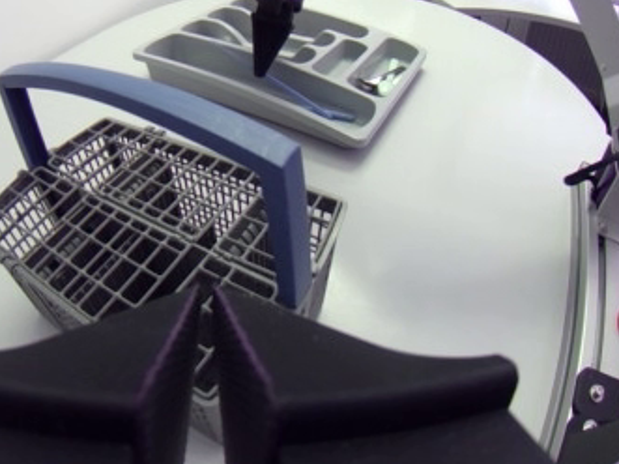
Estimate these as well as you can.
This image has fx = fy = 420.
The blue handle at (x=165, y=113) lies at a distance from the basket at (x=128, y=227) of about 11 cm.
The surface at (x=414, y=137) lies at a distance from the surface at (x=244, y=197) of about 30 cm.
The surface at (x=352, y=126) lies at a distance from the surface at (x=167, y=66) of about 26 cm.
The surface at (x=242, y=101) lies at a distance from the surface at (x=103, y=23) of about 50 cm.
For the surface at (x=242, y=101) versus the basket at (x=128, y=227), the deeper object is the surface at (x=242, y=101).
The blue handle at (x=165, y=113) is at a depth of 15 cm.
